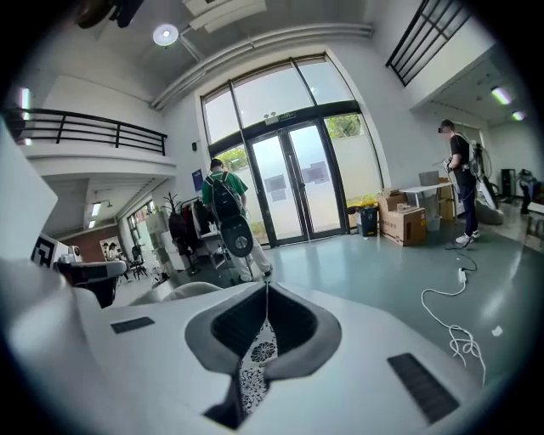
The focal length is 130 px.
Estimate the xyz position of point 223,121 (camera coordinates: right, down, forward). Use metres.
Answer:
(-1.014, -2.206, 2.415)

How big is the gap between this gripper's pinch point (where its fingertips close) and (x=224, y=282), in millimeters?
1981

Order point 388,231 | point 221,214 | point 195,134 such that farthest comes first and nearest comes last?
1. point 195,134
2. point 388,231
3. point 221,214

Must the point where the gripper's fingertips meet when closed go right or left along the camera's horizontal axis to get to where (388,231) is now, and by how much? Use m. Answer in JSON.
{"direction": "right", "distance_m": 1.864}

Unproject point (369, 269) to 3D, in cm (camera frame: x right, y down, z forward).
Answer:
(113.1, 57.7, 118.1)

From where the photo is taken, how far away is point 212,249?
2163mm

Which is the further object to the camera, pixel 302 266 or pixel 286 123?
pixel 286 123

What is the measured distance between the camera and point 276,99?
210.0 centimetres

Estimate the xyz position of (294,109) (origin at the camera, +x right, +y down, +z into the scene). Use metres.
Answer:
(0.505, -2.167, 2.072)

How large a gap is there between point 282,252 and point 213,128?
312.5cm

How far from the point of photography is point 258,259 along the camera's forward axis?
1.67 meters

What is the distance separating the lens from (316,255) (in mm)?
1887

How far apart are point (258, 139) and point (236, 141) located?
476 millimetres

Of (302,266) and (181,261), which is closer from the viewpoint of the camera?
(302,266)

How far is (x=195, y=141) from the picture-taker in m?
2.32

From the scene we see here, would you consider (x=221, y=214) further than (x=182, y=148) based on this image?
No

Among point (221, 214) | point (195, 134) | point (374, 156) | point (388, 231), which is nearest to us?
point (221, 214)

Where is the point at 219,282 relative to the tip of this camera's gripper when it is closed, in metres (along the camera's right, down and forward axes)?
(-0.741, 0.920, 1.668)

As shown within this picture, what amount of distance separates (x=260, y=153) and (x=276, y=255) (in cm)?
199.8

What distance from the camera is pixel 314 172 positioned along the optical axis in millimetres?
2246

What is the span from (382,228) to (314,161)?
5.584ft

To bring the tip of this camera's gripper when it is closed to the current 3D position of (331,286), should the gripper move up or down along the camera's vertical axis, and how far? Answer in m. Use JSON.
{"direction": "down", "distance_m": 0.656}

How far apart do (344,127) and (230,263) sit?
3.37 m

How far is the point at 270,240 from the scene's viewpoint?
2656 mm

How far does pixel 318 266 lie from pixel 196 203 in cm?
240.9

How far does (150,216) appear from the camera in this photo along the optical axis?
260.3cm

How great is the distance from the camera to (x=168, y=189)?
105.92 inches
